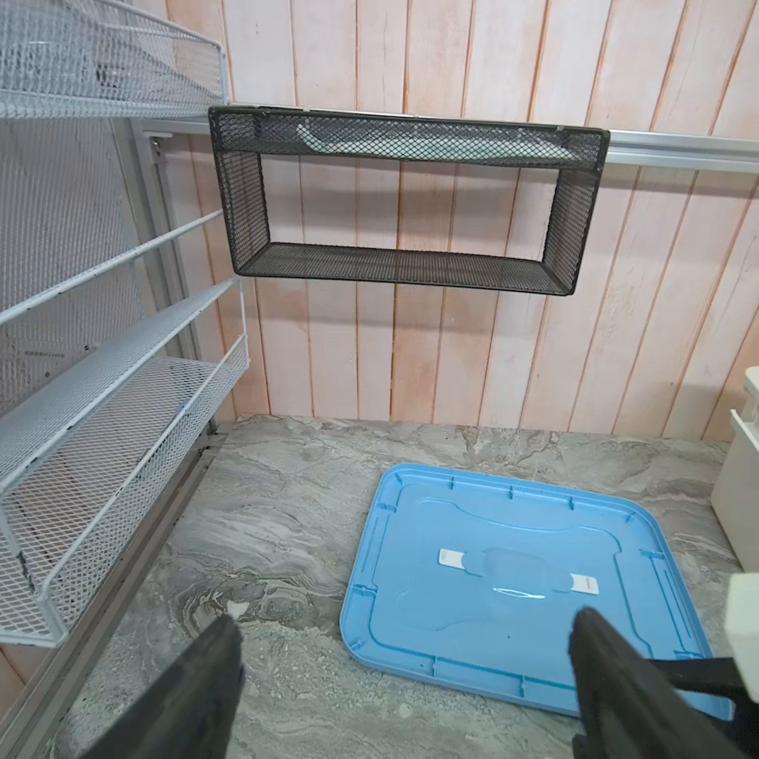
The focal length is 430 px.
For the lid located at 486,555, what's the left/right correction for the gripper?
A. left: 3.7 inches B. right: 3.7 inches
B
Project the fingertip-to-lid located at 486,555 vector onto the approach axis: how long is it?
A. 6.0 inches B. 1.8 inches C. 11.0 inches D. 3.3 inches
C
